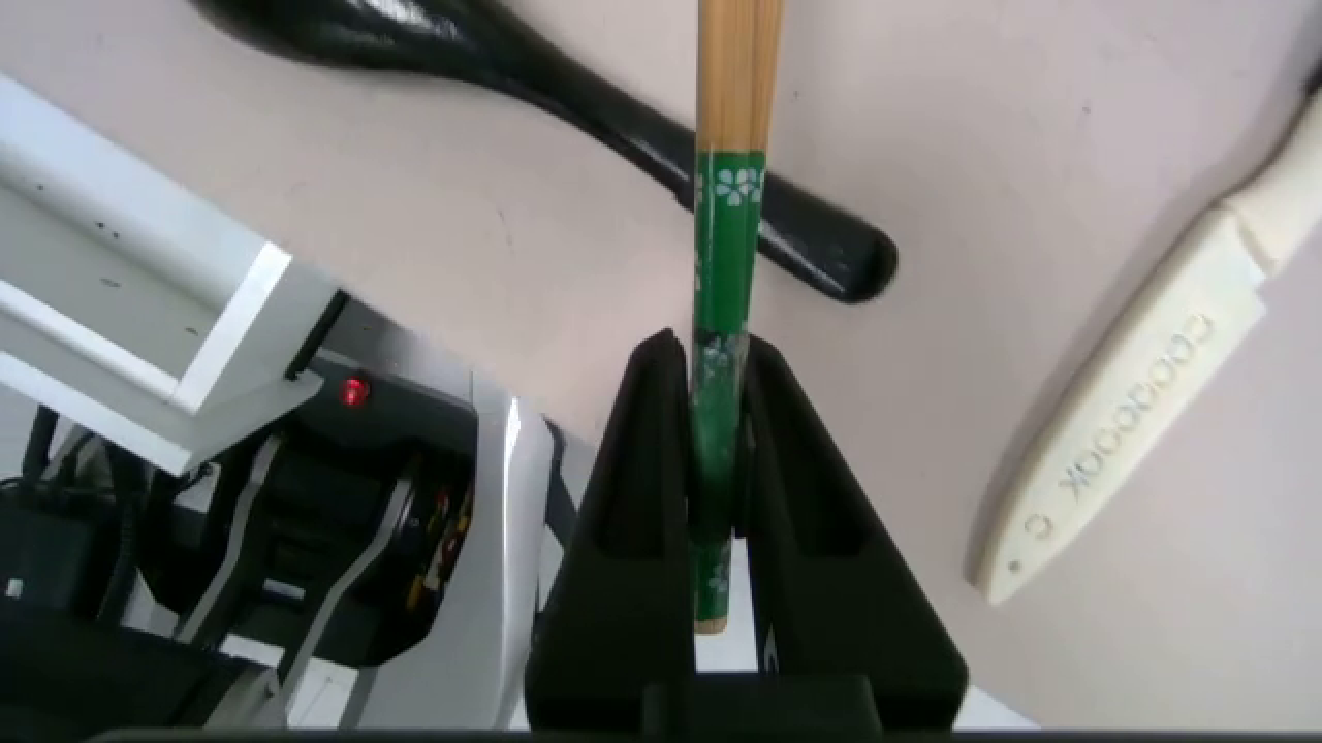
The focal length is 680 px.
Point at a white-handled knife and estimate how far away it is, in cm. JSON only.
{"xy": [1157, 393], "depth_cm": 15.1}
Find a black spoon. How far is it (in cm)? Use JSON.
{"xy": [558, 93], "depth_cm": 13.1}
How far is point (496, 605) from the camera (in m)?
0.749
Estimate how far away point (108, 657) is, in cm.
33.2
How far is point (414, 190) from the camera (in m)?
0.145
